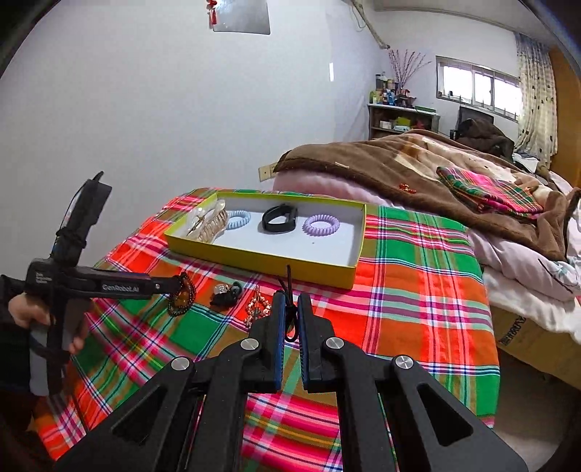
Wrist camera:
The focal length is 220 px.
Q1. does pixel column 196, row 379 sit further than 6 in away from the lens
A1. Nope

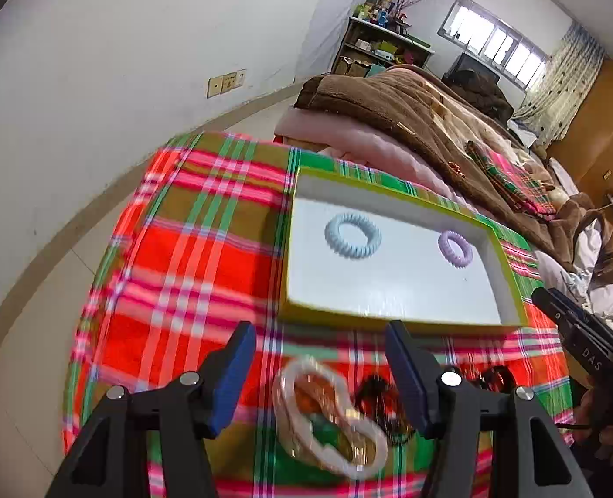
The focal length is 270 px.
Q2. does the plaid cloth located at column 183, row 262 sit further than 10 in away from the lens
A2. Nope

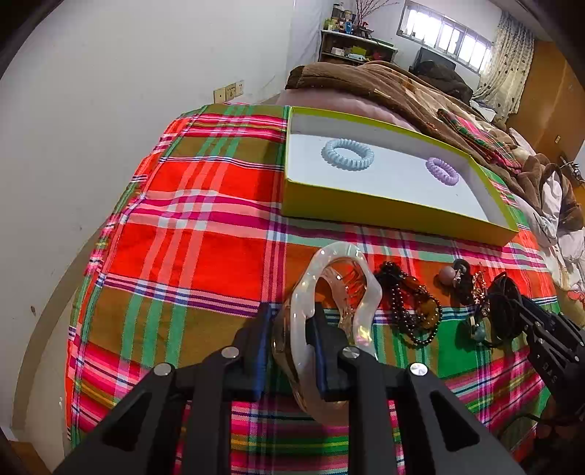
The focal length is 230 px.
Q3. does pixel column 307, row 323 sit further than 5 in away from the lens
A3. Nope

